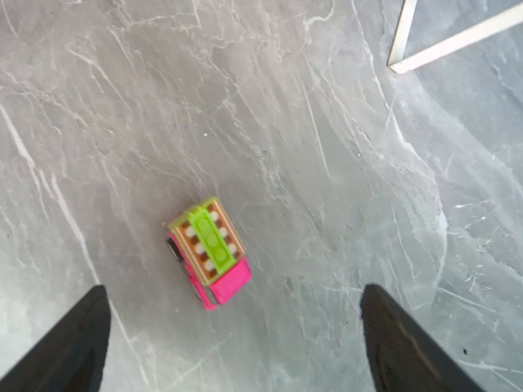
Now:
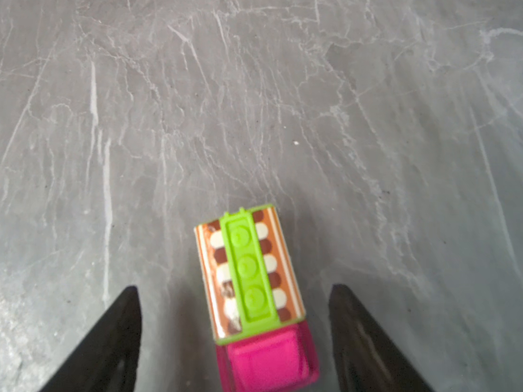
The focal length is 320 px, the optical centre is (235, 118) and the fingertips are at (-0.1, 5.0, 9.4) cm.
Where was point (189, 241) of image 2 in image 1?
[150, 229]
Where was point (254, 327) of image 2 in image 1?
[224, 268]
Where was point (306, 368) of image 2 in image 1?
[249, 274]
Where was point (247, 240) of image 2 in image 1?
[208, 225]
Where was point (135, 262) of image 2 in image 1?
[115, 259]
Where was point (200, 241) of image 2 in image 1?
[179, 236]
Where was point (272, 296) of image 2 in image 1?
[229, 249]
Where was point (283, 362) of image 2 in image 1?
[238, 277]
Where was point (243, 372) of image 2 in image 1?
[221, 291]
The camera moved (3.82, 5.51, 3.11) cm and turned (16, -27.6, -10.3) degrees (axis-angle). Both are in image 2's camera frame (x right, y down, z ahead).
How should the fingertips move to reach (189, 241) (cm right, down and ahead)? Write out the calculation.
Match in image 1: (150, 229)
Lens distortion: small
Corrected for the turn = (150, 229) rotated by (-16, 27.6, 10.3) degrees = (277, 334)
Shift in y = 334 - 241 = 93 px
Pixels from centre = 334 - 118 = 216 px
Depth = (focal length · move down - pixels from centre · move ahead) / shift = (320 · 5.51 - 216 · 3.11) / 93 = (1763.2 - 671.76) / 93 = 1091.44 / 93 = 11.7 cm
Right of the camera ≈ -1.7 cm
Down from the camera ≈ 4.2 cm
From the fingertips = (right, down, depth) - fingertips = (-1.7, 4.2, 11.7) - (-0.1, 5.0, 9.4) = (-1.6, -0.8, 2.3) cm
If I closed now, would that point be between the fingertips? no
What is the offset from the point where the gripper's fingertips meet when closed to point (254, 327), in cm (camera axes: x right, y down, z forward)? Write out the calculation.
Match in image 1: (224, 268)
Lens distortion: small
Corrected for the turn = (224, 268) rotated by (-16, 27.6, 10.3) degrees = (357, 431)
Shift in y = 431 - 327 = 104 px
Pixels from centre = 431 - 118 = 313 px
Depth = (focal length · move down - pixels from centre · move ahead) / shift = (320 · 5.51 - 313 · 3.11) / 104 = (1763.2 - 973.43) / 104 = 789.77 / 104 = 7.6 cm
Right of the camera ≈ 0.5 cm
Down from the camera ≈ 4.6 cm
From the fingertips = (right, down, depth) - fingertips = (0.5, 4.6, 7.6) - (-0.1, 5.0, 9.4) = (0.6, -0.4, -1.8) cm
If I closed now, would that point be between the fingertips? maybe
